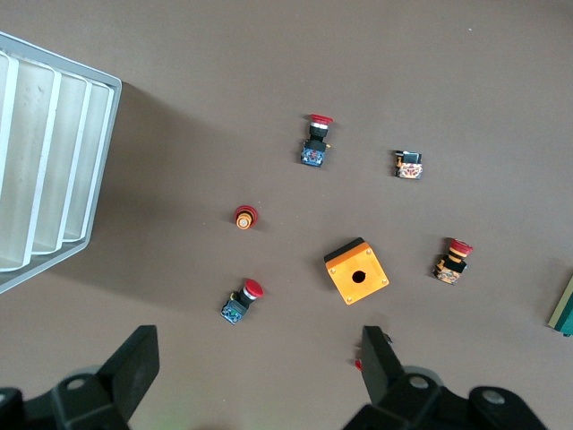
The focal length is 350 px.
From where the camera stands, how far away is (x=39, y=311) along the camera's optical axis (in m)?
0.624

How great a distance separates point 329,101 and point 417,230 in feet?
0.884

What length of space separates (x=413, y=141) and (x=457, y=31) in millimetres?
179

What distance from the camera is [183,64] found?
1.767 feet

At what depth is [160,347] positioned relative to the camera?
0.646m

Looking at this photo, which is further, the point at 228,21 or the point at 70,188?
the point at 228,21

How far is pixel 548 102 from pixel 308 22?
16.28 inches

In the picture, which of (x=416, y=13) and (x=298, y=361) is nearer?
(x=416, y=13)

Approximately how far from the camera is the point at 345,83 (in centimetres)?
55.1

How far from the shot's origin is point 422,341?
2.161 feet

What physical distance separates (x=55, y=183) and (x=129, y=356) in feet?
1.481

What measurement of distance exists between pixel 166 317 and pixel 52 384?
26.6cm

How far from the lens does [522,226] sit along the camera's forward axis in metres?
0.612

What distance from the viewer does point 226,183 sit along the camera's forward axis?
0.581 m

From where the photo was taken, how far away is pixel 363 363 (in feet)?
0.482

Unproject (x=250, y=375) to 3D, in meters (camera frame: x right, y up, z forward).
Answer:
(-0.075, -0.302, 0.665)

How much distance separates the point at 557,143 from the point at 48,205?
0.804m

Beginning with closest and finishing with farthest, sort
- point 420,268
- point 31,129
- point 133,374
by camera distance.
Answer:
point 133,374
point 31,129
point 420,268

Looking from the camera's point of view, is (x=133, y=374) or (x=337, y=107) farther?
(x=337, y=107)

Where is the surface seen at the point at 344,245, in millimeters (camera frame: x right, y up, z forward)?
(97, -47, 611)

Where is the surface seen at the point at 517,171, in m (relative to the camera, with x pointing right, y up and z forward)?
(0.391, 0.081, 0.590)

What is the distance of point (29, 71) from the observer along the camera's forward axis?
0.382 m

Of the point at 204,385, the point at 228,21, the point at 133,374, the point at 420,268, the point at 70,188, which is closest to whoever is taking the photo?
the point at 133,374
